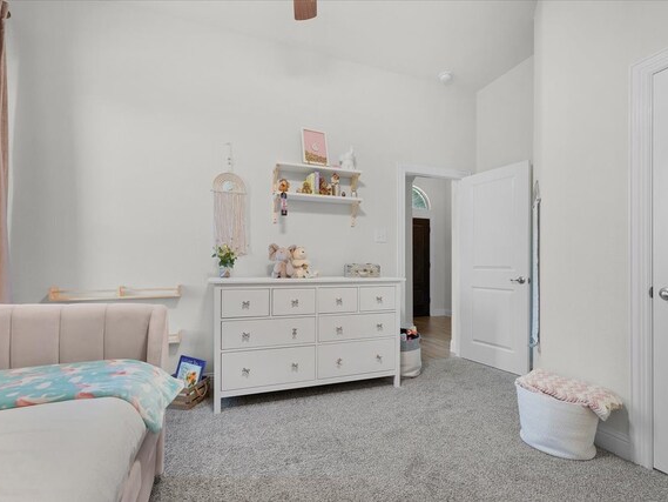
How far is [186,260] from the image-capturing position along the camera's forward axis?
283cm

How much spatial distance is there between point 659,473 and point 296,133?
3.14 m

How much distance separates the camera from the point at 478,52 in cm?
323

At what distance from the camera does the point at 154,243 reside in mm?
2762

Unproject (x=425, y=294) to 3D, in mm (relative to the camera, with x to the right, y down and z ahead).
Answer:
(1706, 805, 6754)

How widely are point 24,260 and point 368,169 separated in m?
2.70

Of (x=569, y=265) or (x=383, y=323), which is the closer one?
(x=569, y=265)

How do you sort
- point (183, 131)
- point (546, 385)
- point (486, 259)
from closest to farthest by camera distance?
point (546, 385) → point (183, 131) → point (486, 259)

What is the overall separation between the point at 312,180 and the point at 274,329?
1.28 meters

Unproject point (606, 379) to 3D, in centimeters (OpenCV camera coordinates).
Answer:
(145, 68, 192)

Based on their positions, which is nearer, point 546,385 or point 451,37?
point 546,385

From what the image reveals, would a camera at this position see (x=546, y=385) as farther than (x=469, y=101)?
No

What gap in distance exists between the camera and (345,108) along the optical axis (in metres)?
3.35

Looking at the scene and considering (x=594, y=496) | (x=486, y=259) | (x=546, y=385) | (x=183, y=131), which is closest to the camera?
(x=594, y=496)

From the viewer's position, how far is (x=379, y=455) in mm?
1849

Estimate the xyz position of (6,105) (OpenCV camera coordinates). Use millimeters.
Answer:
(-2048, -912, 2334)

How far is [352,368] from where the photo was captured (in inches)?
109

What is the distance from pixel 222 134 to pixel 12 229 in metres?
1.55

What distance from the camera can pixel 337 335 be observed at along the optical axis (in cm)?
273

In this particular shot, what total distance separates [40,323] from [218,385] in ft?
3.56

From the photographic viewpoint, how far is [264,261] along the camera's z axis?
3054 millimetres

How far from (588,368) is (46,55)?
13.1ft

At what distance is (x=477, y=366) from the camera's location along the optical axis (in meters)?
3.44
